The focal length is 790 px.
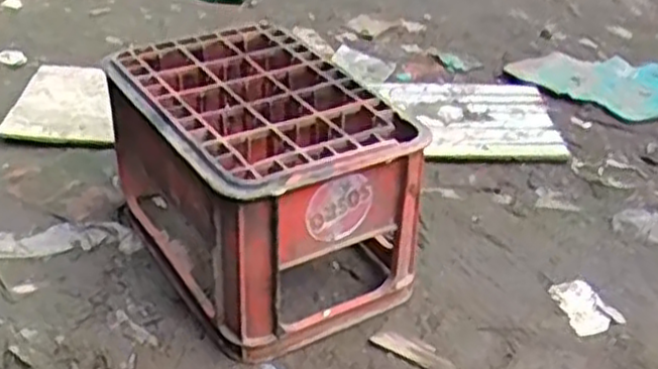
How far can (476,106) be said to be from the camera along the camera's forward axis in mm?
1536

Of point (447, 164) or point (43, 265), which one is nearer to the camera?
point (43, 265)

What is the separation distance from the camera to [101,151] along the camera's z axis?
132.0 cm

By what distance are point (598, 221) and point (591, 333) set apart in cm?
25.8

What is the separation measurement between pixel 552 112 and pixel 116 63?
2.753 ft

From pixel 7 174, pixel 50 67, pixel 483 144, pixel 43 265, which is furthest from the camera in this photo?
pixel 50 67

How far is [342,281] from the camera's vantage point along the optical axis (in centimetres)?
107.8

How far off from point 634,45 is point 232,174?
1244 millimetres

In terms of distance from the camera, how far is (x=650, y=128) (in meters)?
1.464

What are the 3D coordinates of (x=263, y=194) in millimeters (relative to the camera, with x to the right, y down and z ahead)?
(-67, 10, 818)

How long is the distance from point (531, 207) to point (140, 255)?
60.6 cm

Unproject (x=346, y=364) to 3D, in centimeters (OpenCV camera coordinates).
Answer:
(2.1, 21.6, 94.6)

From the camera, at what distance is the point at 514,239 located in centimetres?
116.8

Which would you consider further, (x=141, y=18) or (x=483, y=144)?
(x=141, y=18)

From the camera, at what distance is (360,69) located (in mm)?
1693

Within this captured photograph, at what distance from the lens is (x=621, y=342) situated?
98.9 cm

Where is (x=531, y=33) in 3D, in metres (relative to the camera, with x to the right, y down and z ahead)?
(0.455, -0.339, 1.778)

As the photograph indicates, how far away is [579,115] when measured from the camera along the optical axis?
149.4 centimetres

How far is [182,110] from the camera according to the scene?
963 mm

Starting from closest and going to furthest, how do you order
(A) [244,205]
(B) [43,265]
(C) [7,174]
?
(A) [244,205]
(B) [43,265]
(C) [7,174]

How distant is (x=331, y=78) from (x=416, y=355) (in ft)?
1.220

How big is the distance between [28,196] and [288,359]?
20.19 inches
